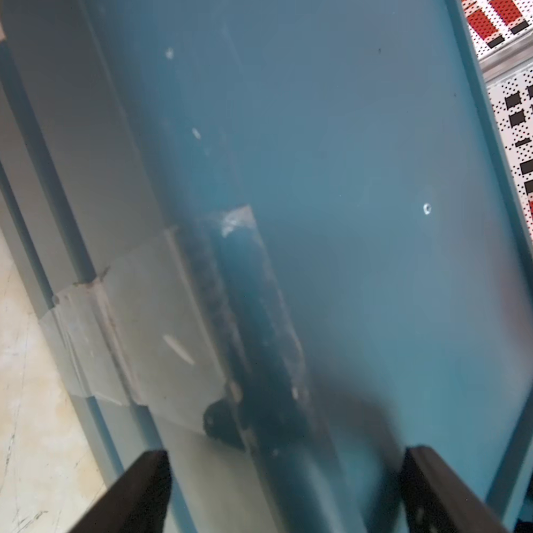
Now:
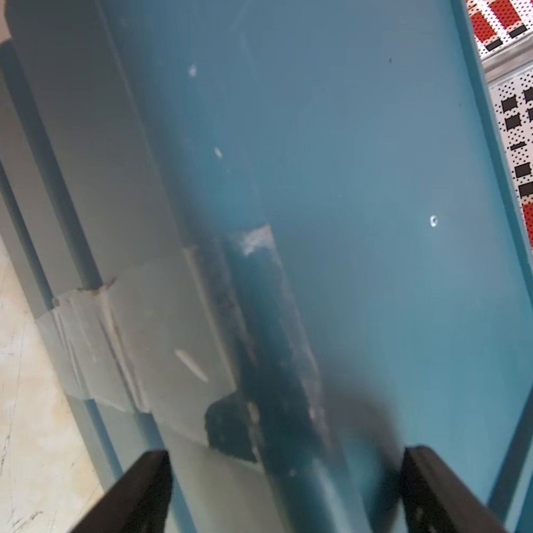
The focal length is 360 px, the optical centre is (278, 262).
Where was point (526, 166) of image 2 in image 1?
[531, 162]
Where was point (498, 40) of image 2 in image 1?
[500, 37]
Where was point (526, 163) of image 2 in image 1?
[531, 159]
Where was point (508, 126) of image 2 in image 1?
[512, 122]
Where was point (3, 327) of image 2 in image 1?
[7, 328]
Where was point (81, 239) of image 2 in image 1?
[76, 234]
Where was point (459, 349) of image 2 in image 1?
[455, 338]
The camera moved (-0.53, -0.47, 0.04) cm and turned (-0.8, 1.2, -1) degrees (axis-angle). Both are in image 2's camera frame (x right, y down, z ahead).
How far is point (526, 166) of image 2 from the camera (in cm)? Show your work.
In image 1: (531, 162)
Lens distortion: small, but non-square pixels can throw off triangulation
Depth: about 61.9 cm
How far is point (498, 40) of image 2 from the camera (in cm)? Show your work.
In image 1: (500, 37)
Lens distortion: small, but non-square pixels can throw off triangulation
Depth: about 58.3 cm
